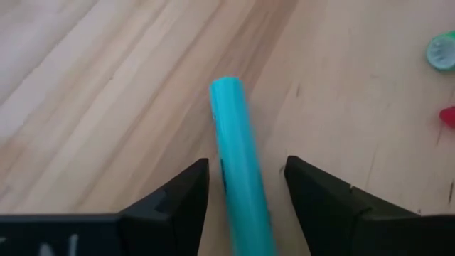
1. what depth is the light blue marker at (x=238, y=160) at
No need to be exact.
3 inches.
